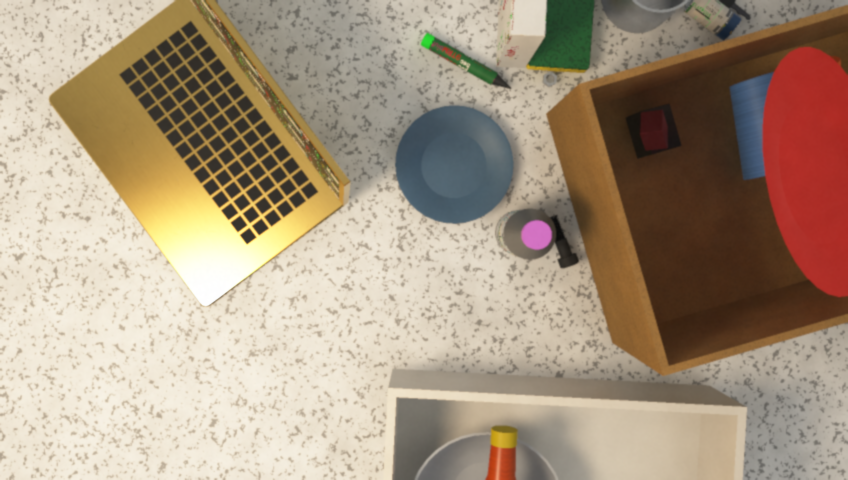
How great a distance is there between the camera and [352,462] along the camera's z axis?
1.03 meters

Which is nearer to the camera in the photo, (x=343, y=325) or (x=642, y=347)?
(x=642, y=347)

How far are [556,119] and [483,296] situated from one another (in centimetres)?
23.7

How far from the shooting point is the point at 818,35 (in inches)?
37.26

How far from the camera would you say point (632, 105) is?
1014 millimetres

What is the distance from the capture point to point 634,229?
101.7cm

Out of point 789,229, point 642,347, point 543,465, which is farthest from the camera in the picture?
point 543,465

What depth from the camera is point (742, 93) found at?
951 millimetres

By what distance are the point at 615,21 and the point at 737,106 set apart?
179mm

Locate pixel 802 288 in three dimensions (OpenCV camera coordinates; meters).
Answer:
(0.455, 0.058, 0.977)

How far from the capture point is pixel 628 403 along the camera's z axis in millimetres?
904

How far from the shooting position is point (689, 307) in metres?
1.02

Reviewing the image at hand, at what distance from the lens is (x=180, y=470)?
102.8 cm

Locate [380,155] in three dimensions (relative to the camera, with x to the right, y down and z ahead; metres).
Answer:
(-0.055, -0.106, 1.019)

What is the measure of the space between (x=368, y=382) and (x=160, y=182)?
1.180 feet

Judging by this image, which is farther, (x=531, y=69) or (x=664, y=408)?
(x=531, y=69)

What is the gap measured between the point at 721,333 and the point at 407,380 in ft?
1.16
